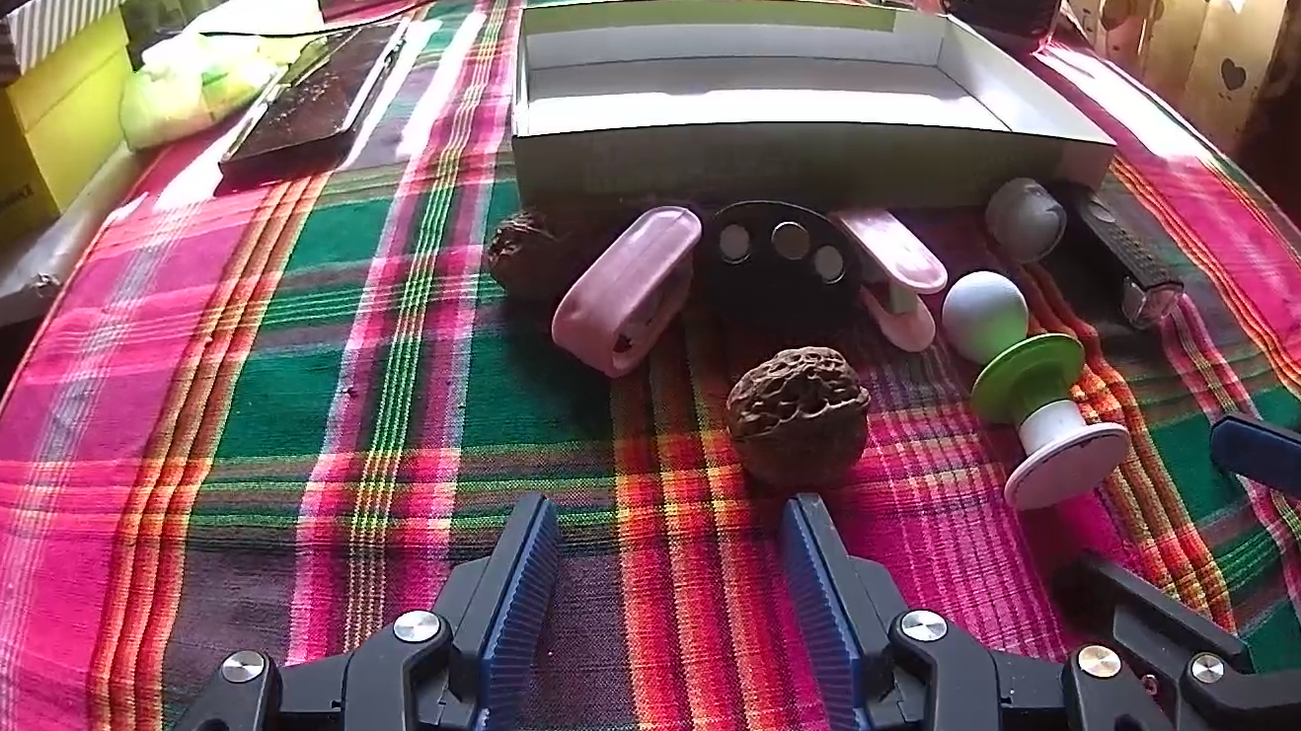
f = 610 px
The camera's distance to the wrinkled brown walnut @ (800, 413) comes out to 12 cm.
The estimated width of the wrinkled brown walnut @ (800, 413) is 3 cm.
